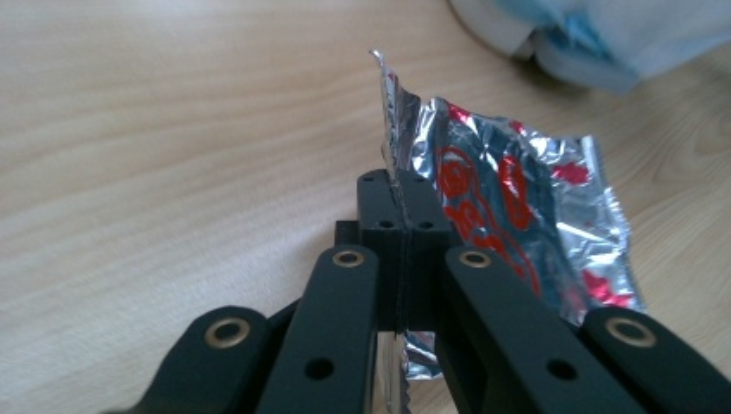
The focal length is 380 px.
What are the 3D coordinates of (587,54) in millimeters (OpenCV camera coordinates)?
(135, -93, 226)

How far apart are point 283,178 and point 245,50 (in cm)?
7.6

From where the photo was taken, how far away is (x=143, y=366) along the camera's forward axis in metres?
0.111

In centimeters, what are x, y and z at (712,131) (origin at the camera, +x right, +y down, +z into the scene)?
(28.1, -6.1, 30.0)

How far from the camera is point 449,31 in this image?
0.827ft

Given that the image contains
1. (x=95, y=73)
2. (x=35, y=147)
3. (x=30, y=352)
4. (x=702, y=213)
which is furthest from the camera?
(x=702, y=213)

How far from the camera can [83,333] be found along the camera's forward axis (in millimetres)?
110

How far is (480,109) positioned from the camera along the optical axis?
0.725 ft

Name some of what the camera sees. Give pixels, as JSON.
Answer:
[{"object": "foil wrapper", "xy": [518, 207]}]

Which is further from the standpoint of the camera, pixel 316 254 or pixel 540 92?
pixel 540 92

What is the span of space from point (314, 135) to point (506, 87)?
14.0 centimetres

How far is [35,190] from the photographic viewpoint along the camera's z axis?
12.5cm

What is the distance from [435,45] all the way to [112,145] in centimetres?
18.9

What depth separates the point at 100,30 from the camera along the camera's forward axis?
164mm

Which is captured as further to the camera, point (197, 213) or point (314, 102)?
point (314, 102)

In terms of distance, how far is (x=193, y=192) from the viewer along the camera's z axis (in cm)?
14.2

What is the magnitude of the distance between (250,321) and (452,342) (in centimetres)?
4.3

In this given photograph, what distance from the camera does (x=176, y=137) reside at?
151mm
